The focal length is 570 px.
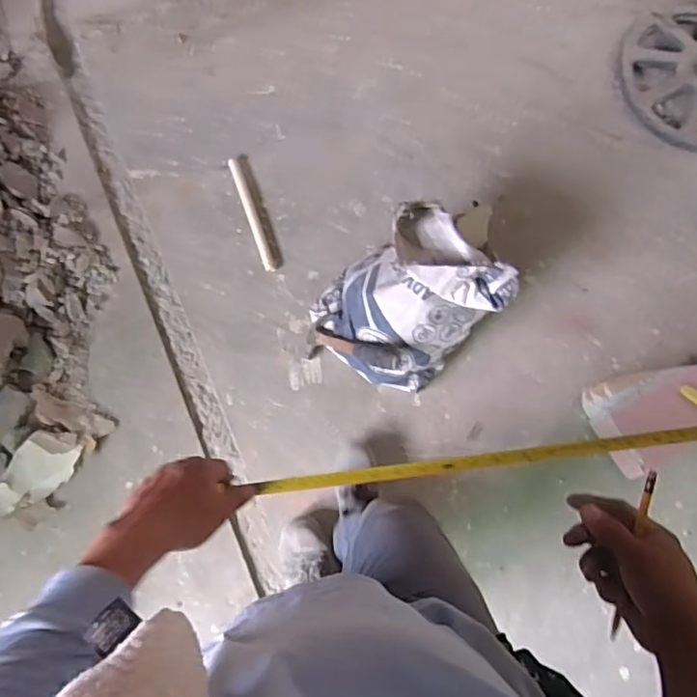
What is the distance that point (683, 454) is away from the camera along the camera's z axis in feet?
4.334

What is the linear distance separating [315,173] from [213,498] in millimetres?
1168

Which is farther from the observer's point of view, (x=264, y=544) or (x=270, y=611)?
(x=264, y=544)

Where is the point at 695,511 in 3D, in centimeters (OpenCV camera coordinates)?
(82.6, 38.7, 134.7)

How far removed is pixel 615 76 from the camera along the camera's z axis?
1594 mm

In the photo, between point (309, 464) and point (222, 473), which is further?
point (309, 464)

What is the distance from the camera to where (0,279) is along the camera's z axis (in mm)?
1349

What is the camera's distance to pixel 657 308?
1.463 metres

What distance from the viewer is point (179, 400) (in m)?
1.392

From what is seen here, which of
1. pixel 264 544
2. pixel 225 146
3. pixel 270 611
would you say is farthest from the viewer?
pixel 225 146

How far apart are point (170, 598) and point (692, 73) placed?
6.161ft

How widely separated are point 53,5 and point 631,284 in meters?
1.783

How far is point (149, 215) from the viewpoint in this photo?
150.0 centimetres

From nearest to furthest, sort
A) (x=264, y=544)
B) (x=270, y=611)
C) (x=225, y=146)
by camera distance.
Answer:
(x=270, y=611)
(x=264, y=544)
(x=225, y=146)

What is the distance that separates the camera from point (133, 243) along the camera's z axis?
147.7 centimetres

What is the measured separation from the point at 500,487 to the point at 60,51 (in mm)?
1655

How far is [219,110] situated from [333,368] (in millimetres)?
784

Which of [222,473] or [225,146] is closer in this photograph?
[222,473]

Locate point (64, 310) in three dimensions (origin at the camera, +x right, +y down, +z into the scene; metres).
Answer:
(-0.698, -0.094, 1.390)

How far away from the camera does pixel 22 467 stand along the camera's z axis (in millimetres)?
1287

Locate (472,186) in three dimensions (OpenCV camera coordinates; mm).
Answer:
(338, -441, 1543)

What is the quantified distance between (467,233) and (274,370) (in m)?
0.590

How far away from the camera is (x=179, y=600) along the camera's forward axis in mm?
1255
